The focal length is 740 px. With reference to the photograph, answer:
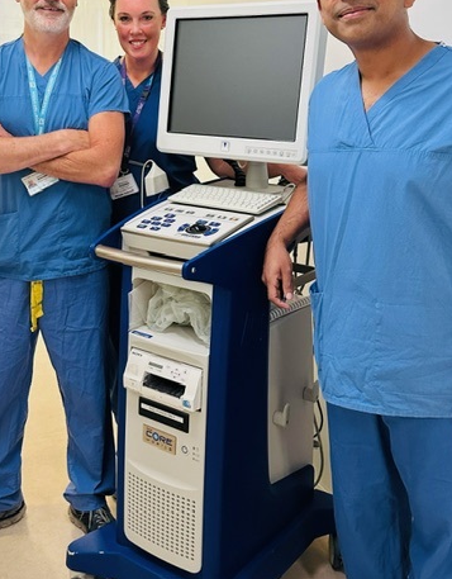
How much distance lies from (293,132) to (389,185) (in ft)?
1.25

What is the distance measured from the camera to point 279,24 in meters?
1.65

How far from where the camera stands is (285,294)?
5.38ft

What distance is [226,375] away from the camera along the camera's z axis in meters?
1.65

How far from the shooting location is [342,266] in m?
1.45

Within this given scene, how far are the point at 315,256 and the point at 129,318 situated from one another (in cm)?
51

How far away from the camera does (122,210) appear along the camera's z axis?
214 centimetres

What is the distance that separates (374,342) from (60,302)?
932mm

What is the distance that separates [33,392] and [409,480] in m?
2.10

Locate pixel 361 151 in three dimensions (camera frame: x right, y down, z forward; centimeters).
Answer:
(25, -26, 138)

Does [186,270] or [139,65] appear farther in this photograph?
[139,65]

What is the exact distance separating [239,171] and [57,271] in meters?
0.55

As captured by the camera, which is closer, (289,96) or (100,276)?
(289,96)

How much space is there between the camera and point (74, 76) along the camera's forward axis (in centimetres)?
192

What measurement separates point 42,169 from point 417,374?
3.43 feet

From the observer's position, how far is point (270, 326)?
1.82 meters

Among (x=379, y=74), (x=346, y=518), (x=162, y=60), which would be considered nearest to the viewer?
(x=379, y=74)

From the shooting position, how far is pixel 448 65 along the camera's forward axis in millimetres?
1334

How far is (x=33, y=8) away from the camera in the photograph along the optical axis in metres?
1.87

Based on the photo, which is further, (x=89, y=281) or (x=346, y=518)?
(x=89, y=281)

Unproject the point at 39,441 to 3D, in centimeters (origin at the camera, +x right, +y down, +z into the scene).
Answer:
(-71, 58, 280)

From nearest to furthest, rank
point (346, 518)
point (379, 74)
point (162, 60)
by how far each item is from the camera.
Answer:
point (379, 74), point (346, 518), point (162, 60)

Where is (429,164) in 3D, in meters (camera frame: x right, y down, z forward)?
(0.36, -0.22, 1.30)
